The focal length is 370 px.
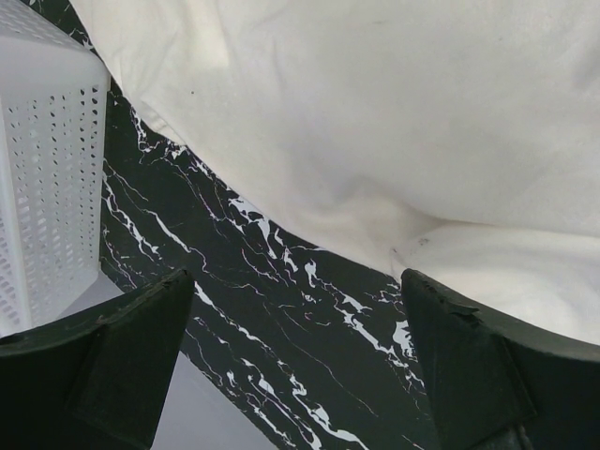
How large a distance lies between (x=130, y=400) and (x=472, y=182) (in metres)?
0.161

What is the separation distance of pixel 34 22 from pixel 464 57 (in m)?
0.324

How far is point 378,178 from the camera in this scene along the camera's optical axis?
193 millimetres

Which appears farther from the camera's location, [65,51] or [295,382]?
[295,382]

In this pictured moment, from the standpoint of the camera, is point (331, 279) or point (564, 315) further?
point (331, 279)

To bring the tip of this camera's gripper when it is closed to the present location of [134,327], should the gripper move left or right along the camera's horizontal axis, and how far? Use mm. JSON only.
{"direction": "left", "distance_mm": 43}

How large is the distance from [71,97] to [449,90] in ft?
0.866

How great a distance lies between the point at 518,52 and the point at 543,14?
0.048ft

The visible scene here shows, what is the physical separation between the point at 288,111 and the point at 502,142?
0.371ft

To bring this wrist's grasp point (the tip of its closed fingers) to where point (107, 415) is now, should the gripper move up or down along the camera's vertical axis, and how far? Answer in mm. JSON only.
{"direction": "down", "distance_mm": 25}

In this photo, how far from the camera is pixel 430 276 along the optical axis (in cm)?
19.9

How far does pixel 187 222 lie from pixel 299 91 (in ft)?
0.575

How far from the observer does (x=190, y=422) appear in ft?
1.403

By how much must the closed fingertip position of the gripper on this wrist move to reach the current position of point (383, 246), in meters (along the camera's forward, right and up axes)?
(0.062, 0.050, 0.009)

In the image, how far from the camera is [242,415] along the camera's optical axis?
40.8cm

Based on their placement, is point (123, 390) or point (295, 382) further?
point (295, 382)

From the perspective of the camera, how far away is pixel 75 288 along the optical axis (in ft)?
1.340

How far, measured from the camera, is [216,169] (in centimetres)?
24.2

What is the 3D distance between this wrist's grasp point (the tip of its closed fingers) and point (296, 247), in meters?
0.121

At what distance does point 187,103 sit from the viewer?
238 millimetres

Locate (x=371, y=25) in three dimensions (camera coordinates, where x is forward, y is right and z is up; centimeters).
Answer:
(17.6, 3.4, 9.9)

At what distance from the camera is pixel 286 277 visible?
288 mm

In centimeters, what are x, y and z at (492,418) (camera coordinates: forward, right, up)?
(7.9, 4.2, -4.2)

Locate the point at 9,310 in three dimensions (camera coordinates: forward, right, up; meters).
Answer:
(0.405, -0.327, -0.092)

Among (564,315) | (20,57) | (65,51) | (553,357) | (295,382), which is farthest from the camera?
(295,382)

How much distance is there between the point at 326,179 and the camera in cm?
20.9

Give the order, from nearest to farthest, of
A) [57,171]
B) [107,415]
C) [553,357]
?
[553,357] < [107,415] < [57,171]
